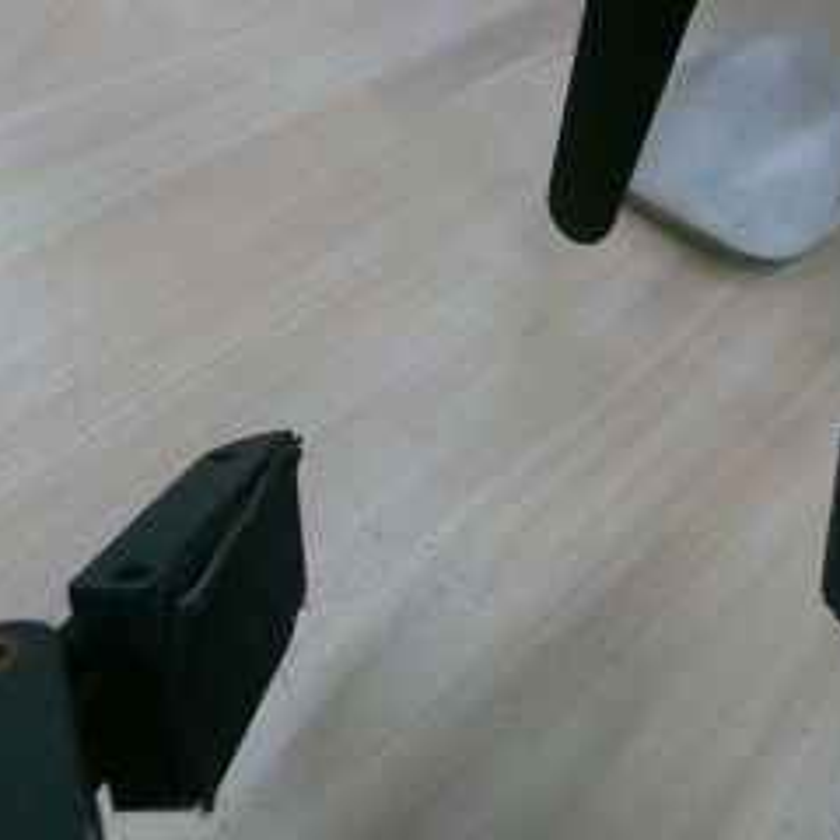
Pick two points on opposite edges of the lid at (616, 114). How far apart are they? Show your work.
True size ≈ 1.5 cm
Endpoints: (569, 97), (648, 126)
Size in the image = √((648 - 569)² + (126 - 97)²) = 84 px
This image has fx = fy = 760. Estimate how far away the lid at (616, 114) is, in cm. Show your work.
Distance from the camera = focal length × true size / size in the image = 760 × 1.5 / 84 = 13.6 cm
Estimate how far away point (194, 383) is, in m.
0.150
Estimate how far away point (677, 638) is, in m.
0.131
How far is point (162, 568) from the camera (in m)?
0.064
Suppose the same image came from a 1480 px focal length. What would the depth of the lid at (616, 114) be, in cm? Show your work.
Distance from the camera = focal length × true size / size in the image = 1480 × 1.5 / 84 = 26.4 cm
